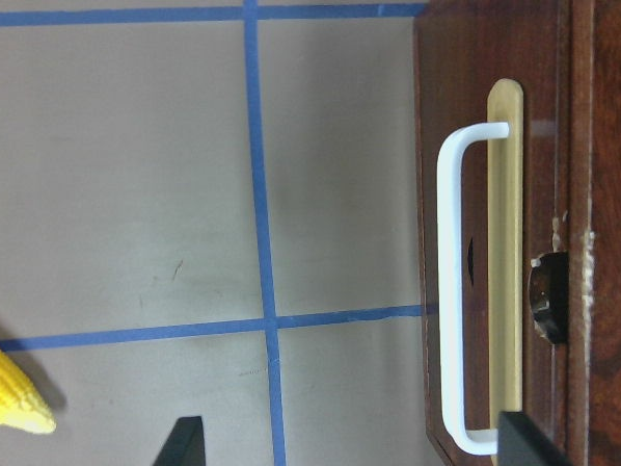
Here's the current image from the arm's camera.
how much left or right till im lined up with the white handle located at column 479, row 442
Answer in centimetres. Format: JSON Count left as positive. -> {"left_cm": -7.2}
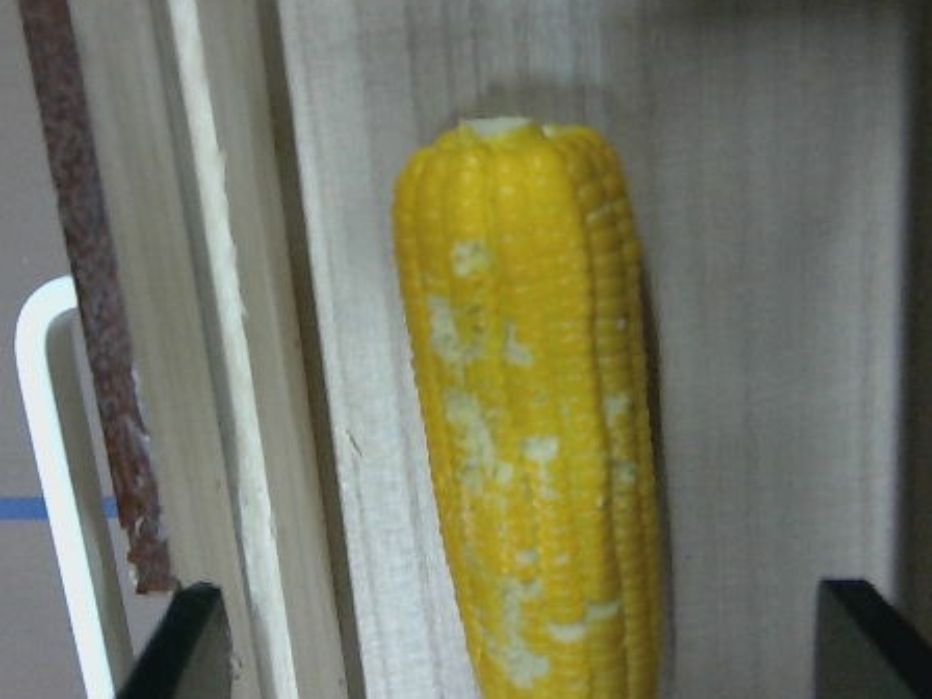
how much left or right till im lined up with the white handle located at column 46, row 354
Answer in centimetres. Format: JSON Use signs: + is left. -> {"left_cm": 9.8}
